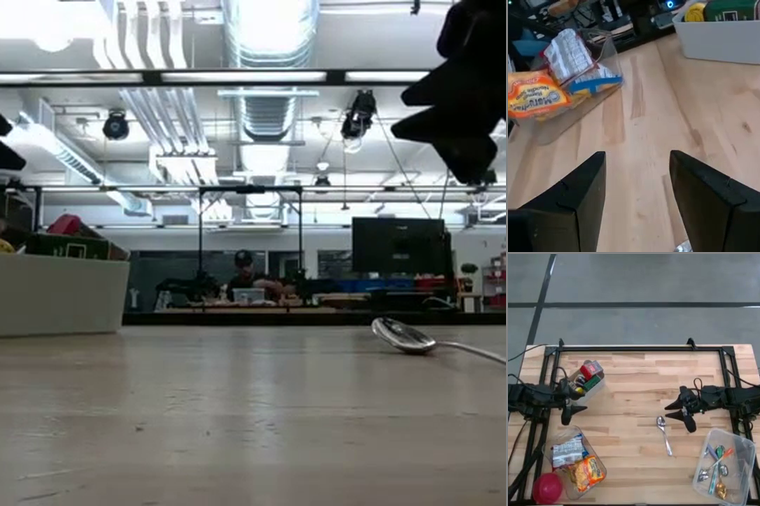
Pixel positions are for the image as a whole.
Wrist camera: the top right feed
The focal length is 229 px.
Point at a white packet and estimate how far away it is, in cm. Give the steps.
Pixel: (568, 51)
Opposite edges: (549, 66), (584, 44)
Span in the image = √((584 − 549)² + (66 − 44)²) = 41 px
Real span ≈ 8.9 cm
Distance = focal length × real span ÷ span in the image = 229 × 8.9 ÷ 41 = 49.7 cm
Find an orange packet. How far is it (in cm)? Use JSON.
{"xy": [530, 94], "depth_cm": 41.5}
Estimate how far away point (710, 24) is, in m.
0.381
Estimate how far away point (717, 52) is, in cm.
41.8
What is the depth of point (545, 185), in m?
0.371
